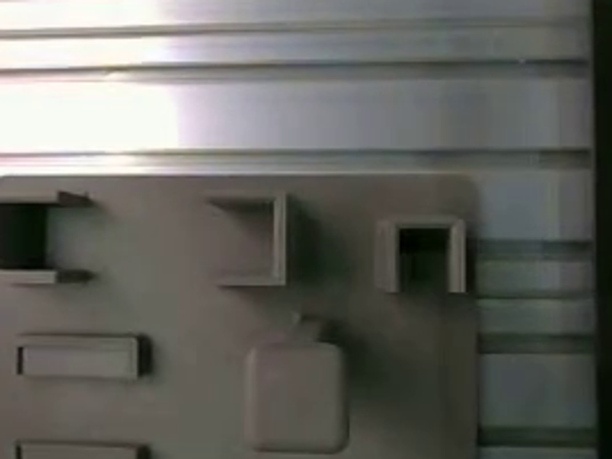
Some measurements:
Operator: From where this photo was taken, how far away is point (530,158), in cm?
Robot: 39.5 cm
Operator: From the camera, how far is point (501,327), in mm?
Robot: 395 mm
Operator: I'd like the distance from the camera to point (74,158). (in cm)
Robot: 40.9 cm
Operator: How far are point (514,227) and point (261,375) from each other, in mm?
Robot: 178 mm
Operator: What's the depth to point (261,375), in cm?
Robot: 25.6 cm
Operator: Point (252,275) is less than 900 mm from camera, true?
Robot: Yes
